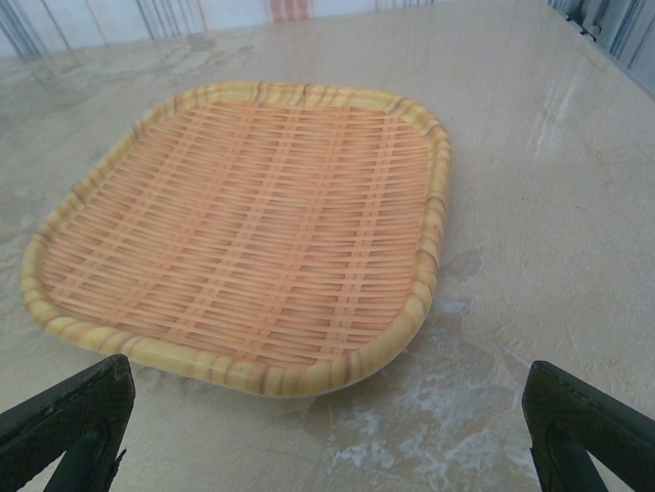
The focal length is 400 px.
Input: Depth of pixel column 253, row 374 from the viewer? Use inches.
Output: 5.7
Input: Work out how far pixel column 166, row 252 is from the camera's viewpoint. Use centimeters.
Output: 20.5
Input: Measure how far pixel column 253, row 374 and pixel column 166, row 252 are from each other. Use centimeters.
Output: 9.3
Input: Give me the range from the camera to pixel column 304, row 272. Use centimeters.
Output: 19.0
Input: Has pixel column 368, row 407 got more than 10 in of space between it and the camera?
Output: No
